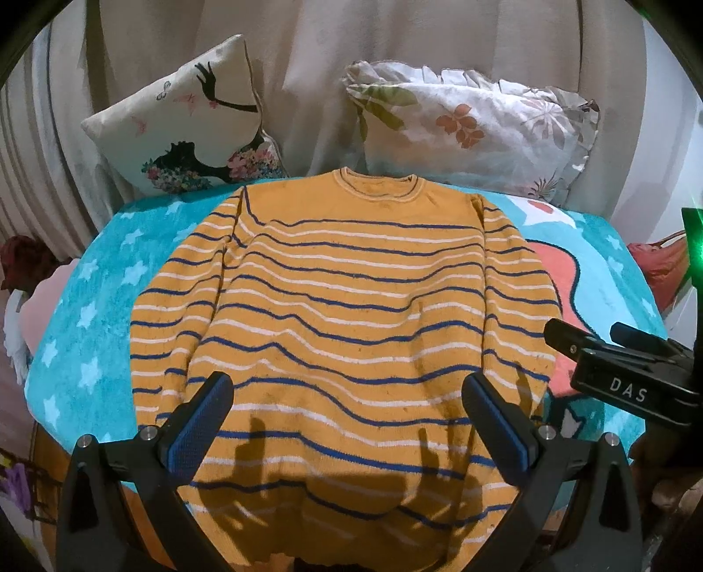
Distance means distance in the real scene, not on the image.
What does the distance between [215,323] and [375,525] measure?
21.2 cm

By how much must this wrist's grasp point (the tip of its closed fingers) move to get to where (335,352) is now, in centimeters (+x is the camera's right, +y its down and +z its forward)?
(-1.2, 1.7, 11.0)

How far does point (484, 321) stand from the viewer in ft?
0.728

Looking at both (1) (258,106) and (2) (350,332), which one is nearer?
(2) (350,332)

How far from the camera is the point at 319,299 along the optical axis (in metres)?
0.278

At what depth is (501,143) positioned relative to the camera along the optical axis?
352 millimetres

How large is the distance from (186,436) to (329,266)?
256 millimetres

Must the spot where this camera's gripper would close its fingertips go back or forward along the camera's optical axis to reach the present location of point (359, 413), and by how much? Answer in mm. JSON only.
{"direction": "forward", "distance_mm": 62}

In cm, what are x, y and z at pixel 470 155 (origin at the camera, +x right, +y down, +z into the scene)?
(20.9, -23.9, 38.6)

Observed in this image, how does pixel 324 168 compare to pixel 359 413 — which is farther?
pixel 324 168

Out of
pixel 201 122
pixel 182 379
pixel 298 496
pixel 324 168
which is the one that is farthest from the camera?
pixel 324 168

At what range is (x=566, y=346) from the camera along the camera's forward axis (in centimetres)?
12.9

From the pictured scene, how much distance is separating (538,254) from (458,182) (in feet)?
0.647

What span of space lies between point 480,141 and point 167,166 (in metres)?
0.543

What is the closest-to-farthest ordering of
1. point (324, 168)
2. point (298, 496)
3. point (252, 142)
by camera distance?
point (298, 496) < point (252, 142) < point (324, 168)

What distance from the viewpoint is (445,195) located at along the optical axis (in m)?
0.402

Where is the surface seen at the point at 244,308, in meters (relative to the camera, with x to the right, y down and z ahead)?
(-0.096, 0.012, 0.237)

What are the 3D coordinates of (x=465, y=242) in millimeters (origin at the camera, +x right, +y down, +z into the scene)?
(144, -65, 308)

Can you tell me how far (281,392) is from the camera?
176 millimetres

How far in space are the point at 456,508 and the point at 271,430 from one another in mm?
149

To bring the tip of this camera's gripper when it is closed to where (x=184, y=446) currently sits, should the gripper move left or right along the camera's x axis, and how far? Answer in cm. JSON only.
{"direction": "left", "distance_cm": 5.0}

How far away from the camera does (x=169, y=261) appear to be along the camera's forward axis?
289 mm

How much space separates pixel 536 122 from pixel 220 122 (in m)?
0.523

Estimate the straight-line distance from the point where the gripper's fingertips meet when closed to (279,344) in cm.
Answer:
10.0

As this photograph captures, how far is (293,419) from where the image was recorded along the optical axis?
169 mm

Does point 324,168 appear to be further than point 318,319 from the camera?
Yes

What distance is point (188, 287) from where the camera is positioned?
0.291 meters
